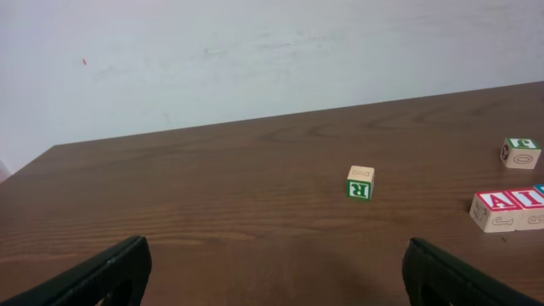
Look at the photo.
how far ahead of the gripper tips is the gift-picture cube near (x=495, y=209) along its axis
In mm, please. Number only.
147
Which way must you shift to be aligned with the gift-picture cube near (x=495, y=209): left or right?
right
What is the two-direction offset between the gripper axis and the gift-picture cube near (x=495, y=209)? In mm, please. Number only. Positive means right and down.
218, 96
